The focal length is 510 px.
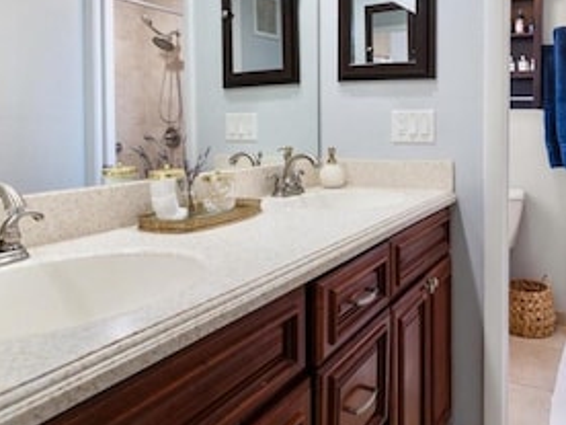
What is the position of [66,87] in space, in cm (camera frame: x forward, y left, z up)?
(117, 48, 29)

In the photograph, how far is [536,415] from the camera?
1989 millimetres

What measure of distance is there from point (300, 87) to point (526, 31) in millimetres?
1525

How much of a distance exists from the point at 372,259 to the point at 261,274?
0.41 metres

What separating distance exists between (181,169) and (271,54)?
0.57 meters

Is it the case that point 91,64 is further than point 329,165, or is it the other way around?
point 329,165

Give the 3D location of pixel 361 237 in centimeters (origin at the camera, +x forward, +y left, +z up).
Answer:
(107, -17, -4)

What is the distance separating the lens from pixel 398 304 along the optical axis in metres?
1.34

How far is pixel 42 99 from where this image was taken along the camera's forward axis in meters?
1.13

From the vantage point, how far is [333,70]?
1857 millimetres

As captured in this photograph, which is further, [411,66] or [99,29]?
[411,66]

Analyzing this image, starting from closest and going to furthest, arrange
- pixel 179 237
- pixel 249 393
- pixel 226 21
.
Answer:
pixel 249 393, pixel 179 237, pixel 226 21

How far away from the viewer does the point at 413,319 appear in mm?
1435

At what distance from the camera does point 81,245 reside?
113 centimetres

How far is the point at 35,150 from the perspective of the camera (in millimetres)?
1129

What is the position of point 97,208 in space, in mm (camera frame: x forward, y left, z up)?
(1238, 416, 25)

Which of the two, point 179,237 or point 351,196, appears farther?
point 351,196

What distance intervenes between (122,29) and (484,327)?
143 centimetres

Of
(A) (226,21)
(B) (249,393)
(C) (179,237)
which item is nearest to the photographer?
(B) (249,393)

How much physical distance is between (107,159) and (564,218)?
7.89 ft

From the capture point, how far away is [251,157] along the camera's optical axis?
1701 mm

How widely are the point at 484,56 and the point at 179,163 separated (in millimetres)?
1015

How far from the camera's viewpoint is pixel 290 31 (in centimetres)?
179
